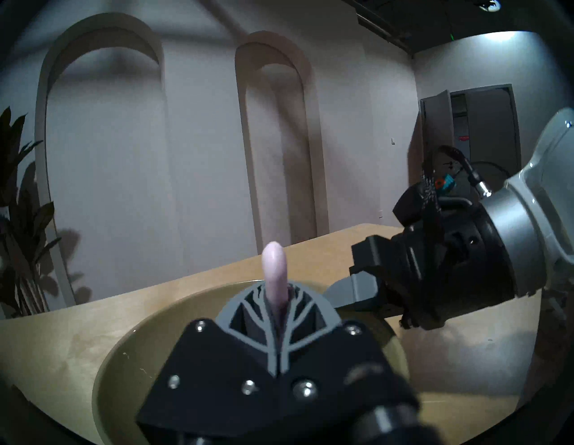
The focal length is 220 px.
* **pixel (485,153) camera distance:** 2.93 meters
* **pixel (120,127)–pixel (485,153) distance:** 4.67 meters
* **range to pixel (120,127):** 1.34 meters
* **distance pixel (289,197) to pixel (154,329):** 2.11 meters
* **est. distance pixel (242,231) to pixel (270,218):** 0.42 meters
